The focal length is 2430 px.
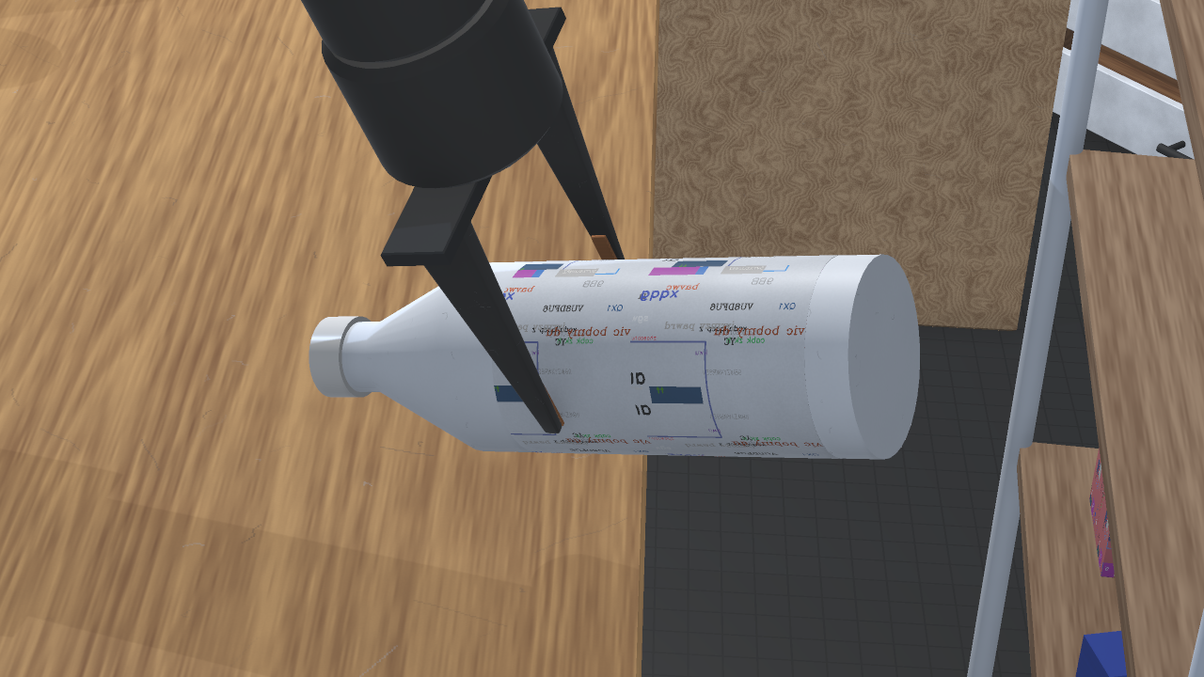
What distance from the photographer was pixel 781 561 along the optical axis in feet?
7.15

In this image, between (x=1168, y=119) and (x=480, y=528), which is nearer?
(x=480, y=528)

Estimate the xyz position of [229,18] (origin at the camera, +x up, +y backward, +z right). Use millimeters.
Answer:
(176, -1333, -205)

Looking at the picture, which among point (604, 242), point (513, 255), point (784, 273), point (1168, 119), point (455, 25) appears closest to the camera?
point (455, 25)

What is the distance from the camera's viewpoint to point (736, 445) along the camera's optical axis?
2.657ft

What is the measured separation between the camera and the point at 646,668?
2.04m

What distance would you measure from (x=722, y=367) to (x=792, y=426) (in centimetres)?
3.0

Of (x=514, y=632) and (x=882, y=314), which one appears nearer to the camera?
(x=882, y=314)

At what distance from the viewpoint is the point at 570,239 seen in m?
1.15

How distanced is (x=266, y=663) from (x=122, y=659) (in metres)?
0.05

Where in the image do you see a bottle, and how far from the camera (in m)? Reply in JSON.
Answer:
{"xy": [658, 357], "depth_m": 0.804}

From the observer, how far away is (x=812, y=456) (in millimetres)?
807

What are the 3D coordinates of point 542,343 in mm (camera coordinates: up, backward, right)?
(-2, -824, -20)

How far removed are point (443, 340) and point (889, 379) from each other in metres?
0.15

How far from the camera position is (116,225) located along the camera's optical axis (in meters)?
1.14

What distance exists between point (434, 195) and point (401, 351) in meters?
0.11

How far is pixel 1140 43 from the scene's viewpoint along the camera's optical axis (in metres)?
2.83

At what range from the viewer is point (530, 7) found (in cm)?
136.5
